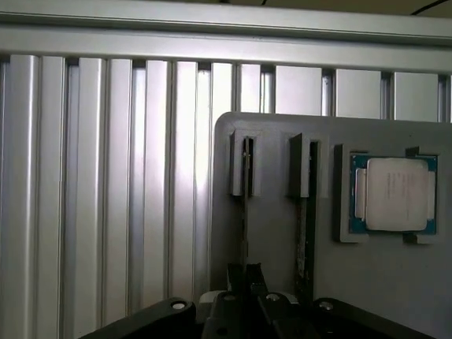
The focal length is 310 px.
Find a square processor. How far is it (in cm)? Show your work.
Pixel: (394, 189)
Edge pixels: (350, 193), (435, 194)
Size in pixels = sqrt((435 - 350)**2 + (194 - 193)**2) = 85 px
Actual size ~ 5.1 cm
Distance from the camera = focal length * actual size / size in pixels = 310 * 5.1 / 85 = 18.6 cm
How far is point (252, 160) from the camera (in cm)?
16.3
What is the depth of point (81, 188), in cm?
18.8
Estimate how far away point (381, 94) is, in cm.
20.3
